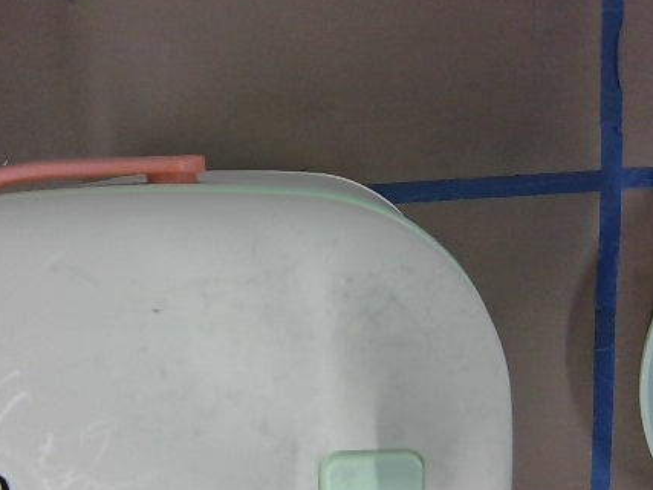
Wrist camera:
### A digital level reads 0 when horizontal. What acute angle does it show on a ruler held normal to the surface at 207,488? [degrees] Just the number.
89

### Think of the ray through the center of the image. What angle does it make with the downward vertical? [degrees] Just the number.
10

